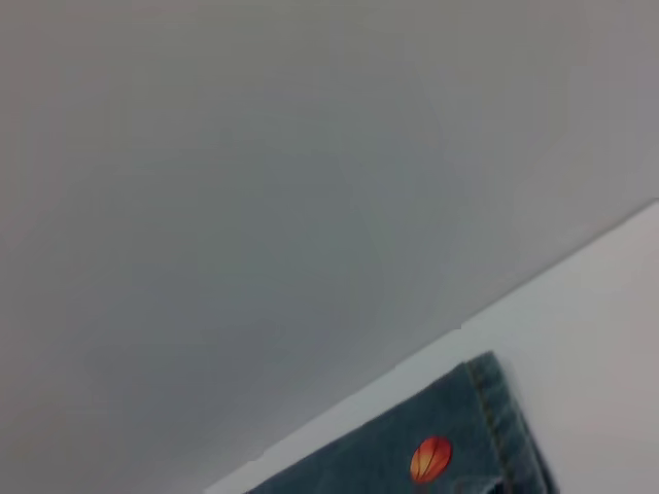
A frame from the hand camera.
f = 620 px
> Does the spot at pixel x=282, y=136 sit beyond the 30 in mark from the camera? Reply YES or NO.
NO
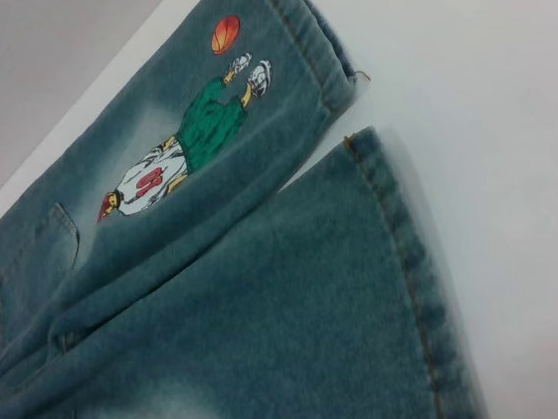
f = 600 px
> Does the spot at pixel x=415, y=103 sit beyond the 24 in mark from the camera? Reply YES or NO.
NO
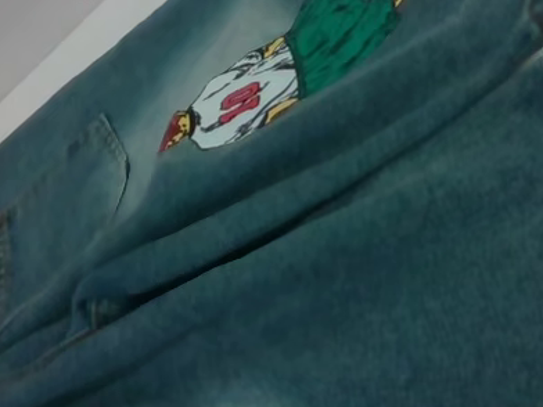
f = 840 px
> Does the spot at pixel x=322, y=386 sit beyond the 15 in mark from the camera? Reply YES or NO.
NO
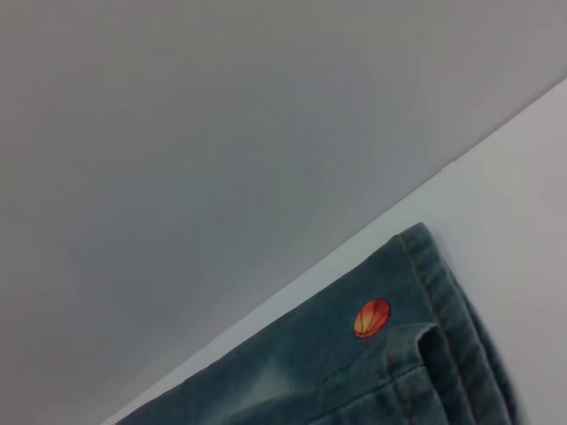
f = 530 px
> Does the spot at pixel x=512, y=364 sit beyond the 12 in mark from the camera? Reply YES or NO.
NO
